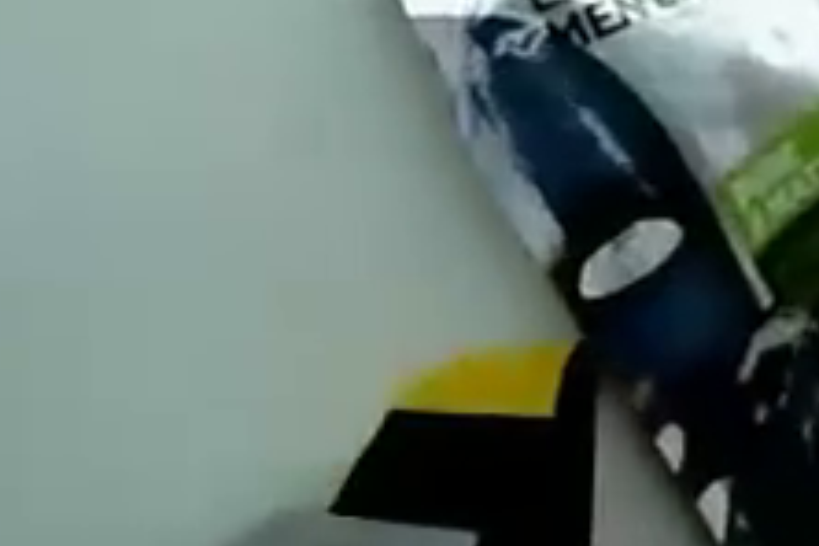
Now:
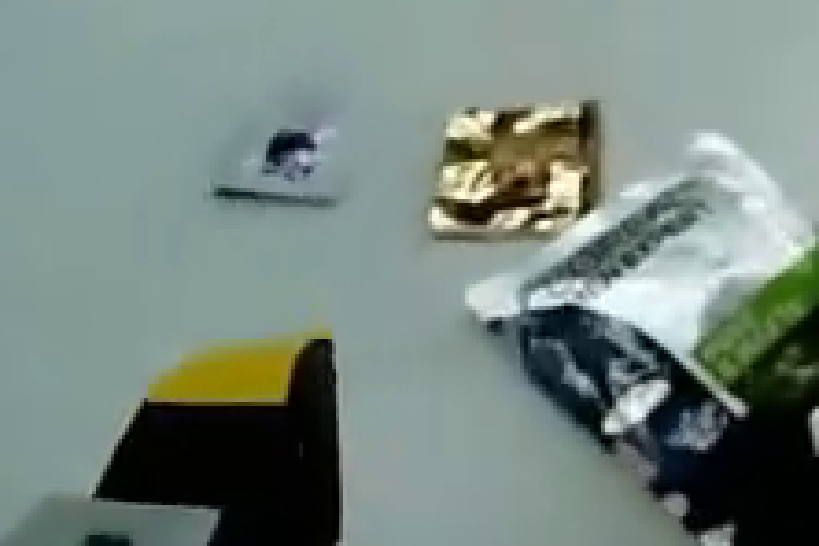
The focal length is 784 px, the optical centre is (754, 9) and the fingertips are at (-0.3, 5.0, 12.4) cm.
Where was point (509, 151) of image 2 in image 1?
out of view
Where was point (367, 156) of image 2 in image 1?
out of view
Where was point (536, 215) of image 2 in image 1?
out of view
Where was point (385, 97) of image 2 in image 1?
out of view
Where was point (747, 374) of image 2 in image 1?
[777, 243]
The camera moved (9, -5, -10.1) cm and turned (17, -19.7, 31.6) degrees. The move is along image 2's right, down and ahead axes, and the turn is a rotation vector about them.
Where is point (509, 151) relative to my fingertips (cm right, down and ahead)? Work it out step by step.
Same point in image 1: out of view, so can't triangulate
Estimated depth ~ 28.7 cm
Right of the camera ~ -9.4 cm
Down from the camera ~ 5.5 cm
Offset = (right, down, depth) - fingertips = (-9.4, 5.5, 28.7) - (-0.3, 5.0, 12.4) = (-9.1, 0.5, 16.3) cm
Between the fingers? no
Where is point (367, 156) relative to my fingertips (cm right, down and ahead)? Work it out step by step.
Same point in image 1: out of view, so can't triangulate
Estimated depth ~ 27.4 cm
Right of the camera ~ -15.0 cm
Down from the camera ~ 5.7 cm
Offset = (right, down, depth) - fingertips = (-15.0, 5.7, 27.4) - (-0.3, 5.0, 12.4) = (-14.7, 0.7, 15.0) cm
Between the fingers? no
